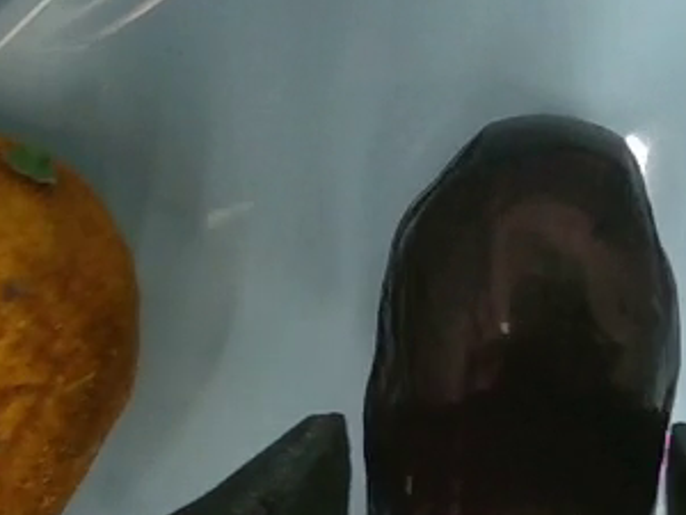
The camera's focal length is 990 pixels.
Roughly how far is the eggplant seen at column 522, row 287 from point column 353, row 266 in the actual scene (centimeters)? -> Approx. 4.4 centimeters
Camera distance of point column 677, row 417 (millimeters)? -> Approx. 168 millimeters
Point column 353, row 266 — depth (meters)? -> Approx. 0.163 meters
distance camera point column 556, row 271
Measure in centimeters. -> Approx. 12.4 centimeters
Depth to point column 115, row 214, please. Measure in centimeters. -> Approx. 16.2 centimeters
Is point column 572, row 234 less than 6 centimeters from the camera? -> No
